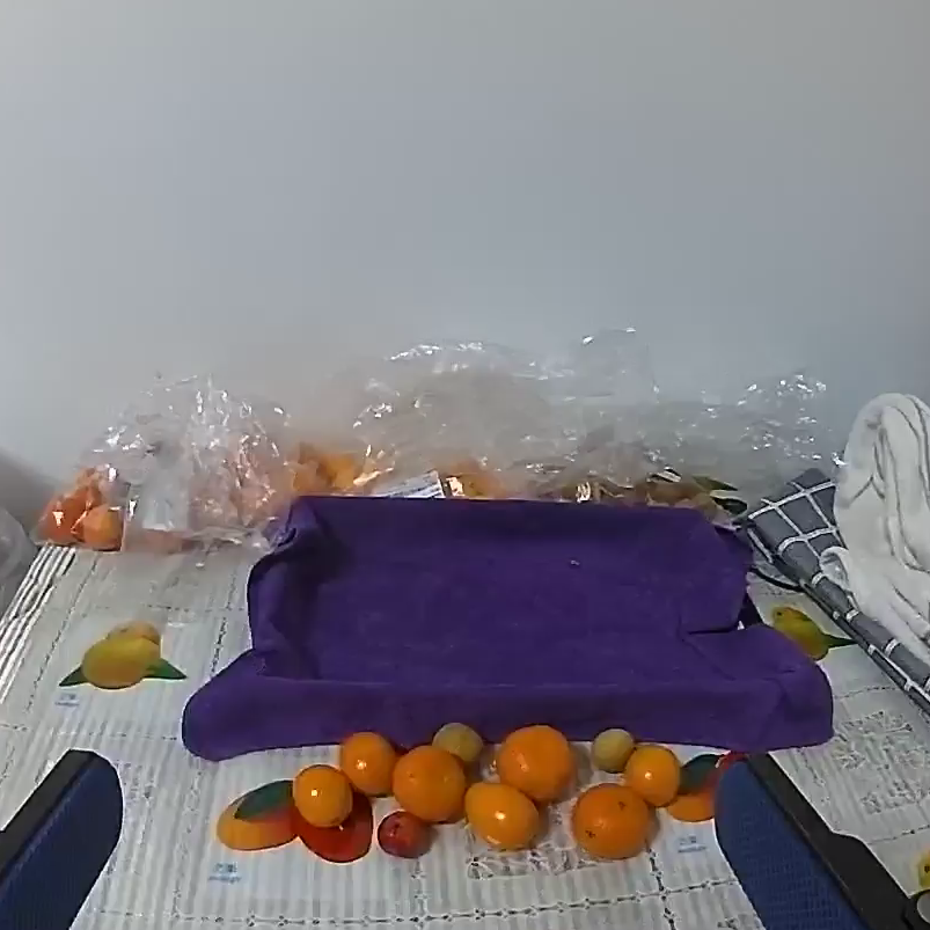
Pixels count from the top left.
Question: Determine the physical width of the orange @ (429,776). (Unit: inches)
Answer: Roughly 1.5 in.

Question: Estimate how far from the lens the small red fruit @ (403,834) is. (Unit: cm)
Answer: I'd estimate 33.4 cm.

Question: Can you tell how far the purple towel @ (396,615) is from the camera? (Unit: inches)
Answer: 19.4 in, roughly.

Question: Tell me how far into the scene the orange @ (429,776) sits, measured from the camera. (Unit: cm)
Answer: Looks like 34.9 cm.

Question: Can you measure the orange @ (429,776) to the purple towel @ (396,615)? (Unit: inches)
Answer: Approximately 6.3 in.

